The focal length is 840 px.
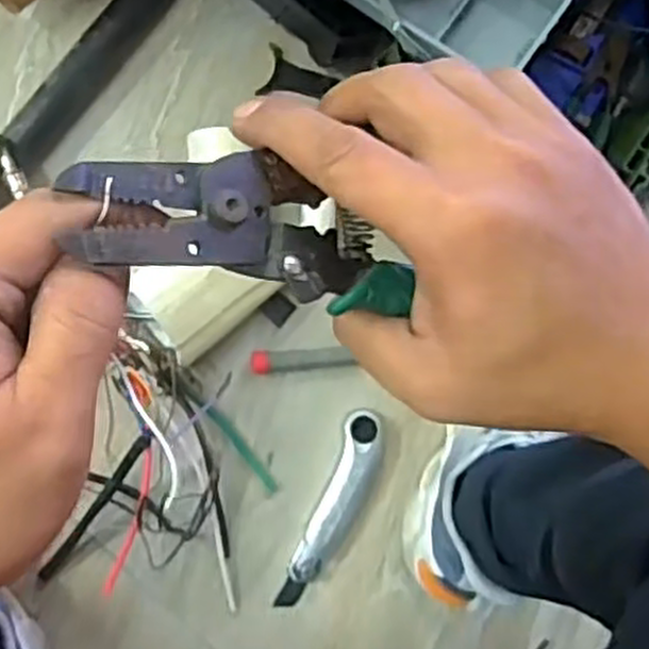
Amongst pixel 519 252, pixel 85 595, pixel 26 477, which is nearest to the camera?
pixel 26 477

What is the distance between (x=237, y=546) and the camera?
2.512 feet

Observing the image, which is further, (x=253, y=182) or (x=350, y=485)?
(x=350, y=485)

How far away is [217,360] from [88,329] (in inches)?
22.06

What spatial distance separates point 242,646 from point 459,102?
628 mm

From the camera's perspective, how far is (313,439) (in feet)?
2.551

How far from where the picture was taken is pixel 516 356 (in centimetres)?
24.0

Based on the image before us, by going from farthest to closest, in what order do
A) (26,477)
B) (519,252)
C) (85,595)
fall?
(85,595) > (519,252) > (26,477)

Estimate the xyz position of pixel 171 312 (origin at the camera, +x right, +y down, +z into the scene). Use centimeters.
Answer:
(-12.5, -1.1, 68.2)

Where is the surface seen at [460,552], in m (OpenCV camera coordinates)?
(0.100, 0.169, 0.703)

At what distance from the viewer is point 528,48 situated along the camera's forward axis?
2.204 feet

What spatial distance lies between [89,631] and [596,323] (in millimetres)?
631

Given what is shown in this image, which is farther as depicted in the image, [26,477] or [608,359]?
[608,359]

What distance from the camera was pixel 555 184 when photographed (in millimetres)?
238

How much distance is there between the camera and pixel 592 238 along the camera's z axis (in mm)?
243

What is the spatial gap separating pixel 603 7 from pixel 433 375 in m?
0.686

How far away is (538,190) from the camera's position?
234 millimetres

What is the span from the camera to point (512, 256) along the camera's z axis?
23.0 centimetres

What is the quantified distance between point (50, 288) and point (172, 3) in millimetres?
646

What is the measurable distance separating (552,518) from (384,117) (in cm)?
36.5

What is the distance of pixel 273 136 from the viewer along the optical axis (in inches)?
9.71

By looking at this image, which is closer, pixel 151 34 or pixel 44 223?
pixel 44 223

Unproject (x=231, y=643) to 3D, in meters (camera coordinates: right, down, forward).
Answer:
(-0.083, 0.265, 0.765)
